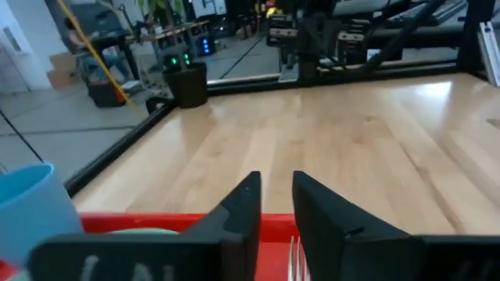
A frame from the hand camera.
Input: If the image were flipped so that left becomes right, which side of the blue cup seen at 39,214 would the fork seen at 298,264 be on, left or right?
Output: left
Input: Suppose the fork seen at 298,264 and the blue cup seen at 39,214 switched positions. On which side of the blue cup seen at 39,214 would the fork seen at 298,264 then be, right or left?
Output: left
